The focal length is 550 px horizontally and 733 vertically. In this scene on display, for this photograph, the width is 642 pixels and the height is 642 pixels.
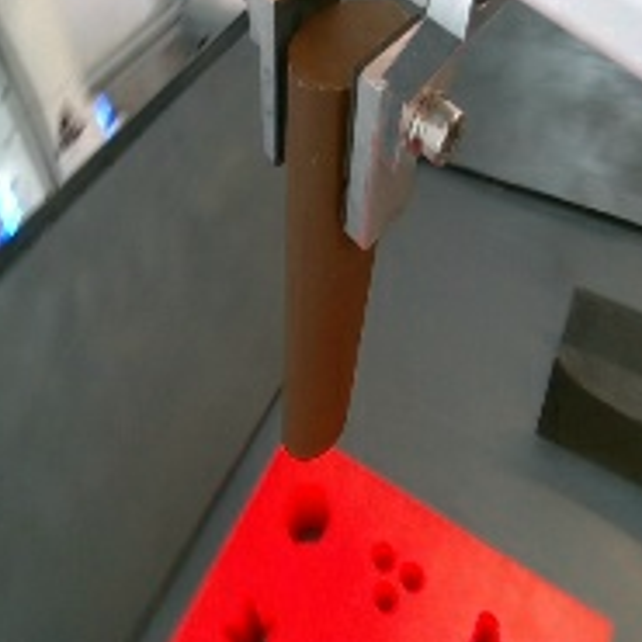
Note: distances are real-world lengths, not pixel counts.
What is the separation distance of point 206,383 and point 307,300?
303mm

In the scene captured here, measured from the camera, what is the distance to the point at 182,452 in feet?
1.437

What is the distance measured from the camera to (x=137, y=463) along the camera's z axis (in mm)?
416

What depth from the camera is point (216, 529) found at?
0.443 meters

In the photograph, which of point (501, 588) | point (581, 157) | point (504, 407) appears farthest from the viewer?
point (581, 157)

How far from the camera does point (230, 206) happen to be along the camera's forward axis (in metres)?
0.494

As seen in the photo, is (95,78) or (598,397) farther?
(95,78)

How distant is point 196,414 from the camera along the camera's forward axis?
0.449 m

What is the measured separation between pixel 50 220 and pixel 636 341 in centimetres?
48.6

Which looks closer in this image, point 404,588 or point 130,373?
point 404,588

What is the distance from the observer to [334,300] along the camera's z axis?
0.560ft

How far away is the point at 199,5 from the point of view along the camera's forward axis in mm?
1005

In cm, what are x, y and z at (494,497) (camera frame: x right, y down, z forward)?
(13.6, 10.4, 43.8)

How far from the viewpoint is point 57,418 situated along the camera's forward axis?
38.5cm

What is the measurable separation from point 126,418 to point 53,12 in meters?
0.333

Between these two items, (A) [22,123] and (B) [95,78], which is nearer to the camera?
(A) [22,123]

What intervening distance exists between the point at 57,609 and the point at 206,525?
0.117 meters

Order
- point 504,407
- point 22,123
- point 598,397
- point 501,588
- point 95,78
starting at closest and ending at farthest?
point 501,588 → point 598,397 → point 504,407 → point 22,123 → point 95,78

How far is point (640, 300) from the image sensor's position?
20.65 inches

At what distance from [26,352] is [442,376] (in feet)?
1.126

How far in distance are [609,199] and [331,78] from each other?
54.5 centimetres

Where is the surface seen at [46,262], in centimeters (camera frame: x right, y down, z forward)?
(-20.4, -3.3, 39.4)

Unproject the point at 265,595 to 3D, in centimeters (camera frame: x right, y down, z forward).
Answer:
(-3.7, 13.5, 36.3)
